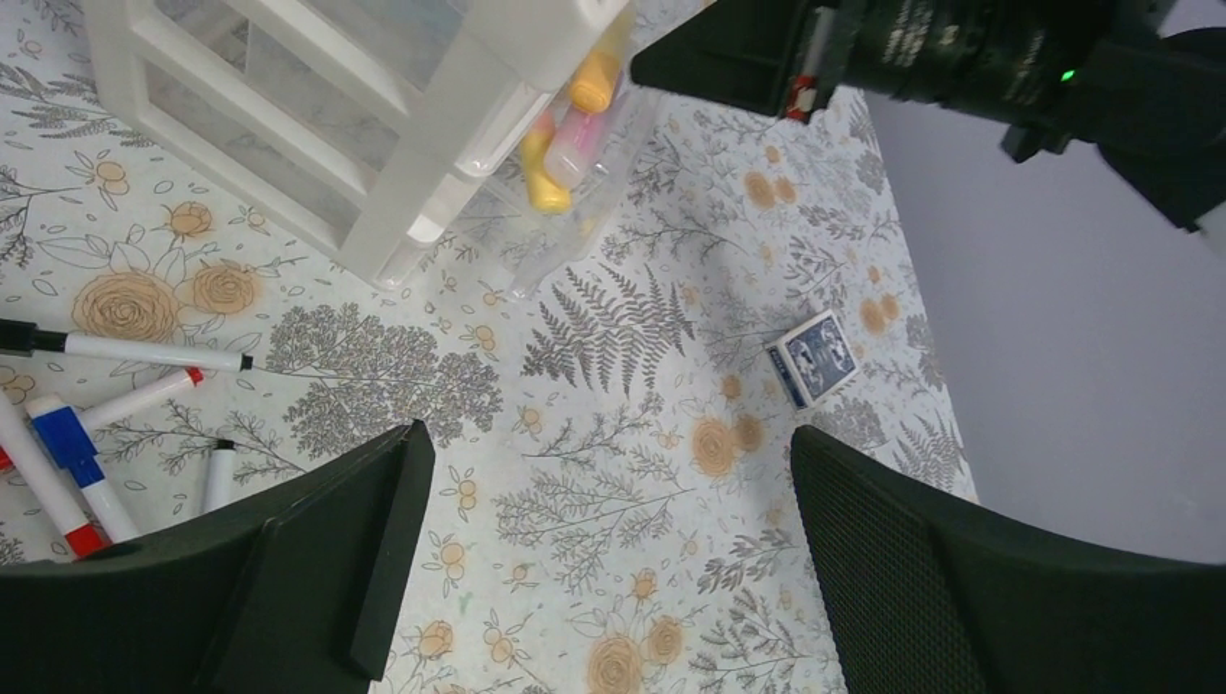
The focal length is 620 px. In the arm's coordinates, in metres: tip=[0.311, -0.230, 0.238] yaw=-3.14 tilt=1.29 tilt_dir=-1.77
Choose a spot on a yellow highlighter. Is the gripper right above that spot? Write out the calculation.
Yellow highlighter: at (547, 194)
Where the gripper would land: (365, 511)
Error right in the picture ≈ 0.047 m
Error up in the picture ≈ 0.160 m
Picture right, in the arm's axes = (cos(yaw), sin(yaw)) = (cos(-3.14), sin(-3.14)) = (-1.000, -0.002)
Picture up, in the arm's axes = (-sin(yaw), cos(yaw)) = (0.002, -1.000)
Move = error right · picture right + error up · picture up = 0.047 · (-1.000, -0.002) + 0.160 · (0.002, -1.000) = (-0.047, -0.160) m
Goal = tip + move = (0.311, -0.230) + (-0.047, -0.160) = (0.264, -0.390) m
Distance to move = √((-0.047)² + (-0.160)²) = 0.167 m
Lined up (within 0.02 m)? 0.167 ≥ 0.02, so no
